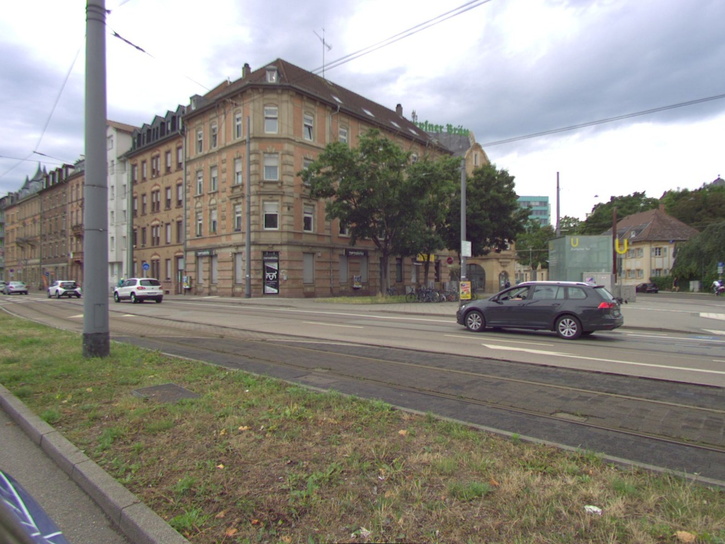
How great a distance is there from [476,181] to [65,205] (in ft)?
185

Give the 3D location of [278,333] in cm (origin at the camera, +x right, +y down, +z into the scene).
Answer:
(-243, 172, 1317)

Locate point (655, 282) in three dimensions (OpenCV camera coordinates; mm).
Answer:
(43116, 1455, 65351)

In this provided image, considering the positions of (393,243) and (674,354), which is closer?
(674,354)

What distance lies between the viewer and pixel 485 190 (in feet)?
131

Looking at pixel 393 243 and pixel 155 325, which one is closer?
pixel 155 325

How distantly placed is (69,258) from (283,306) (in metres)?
49.9

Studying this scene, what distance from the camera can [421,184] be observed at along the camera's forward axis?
26710mm

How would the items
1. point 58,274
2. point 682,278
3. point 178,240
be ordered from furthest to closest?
1. point 58,274
2. point 682,278
3. point 178,240

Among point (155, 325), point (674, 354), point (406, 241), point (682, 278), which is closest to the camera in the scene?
point (674, 354)

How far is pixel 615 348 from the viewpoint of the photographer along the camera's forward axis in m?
9.96

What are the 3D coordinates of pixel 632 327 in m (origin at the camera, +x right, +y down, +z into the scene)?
(6.38, 1.27, 10.54)

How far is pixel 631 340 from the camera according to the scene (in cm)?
1158

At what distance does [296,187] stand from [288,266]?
233 inches

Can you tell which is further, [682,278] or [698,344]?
[682,278]

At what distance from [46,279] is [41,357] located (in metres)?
73.5

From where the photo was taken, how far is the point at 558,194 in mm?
48130

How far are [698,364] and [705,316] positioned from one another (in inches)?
514

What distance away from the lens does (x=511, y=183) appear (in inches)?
1508

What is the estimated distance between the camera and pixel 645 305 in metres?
10.7

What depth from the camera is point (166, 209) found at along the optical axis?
1709 inches

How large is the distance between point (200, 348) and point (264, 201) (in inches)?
972

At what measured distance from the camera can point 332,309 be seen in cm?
2447
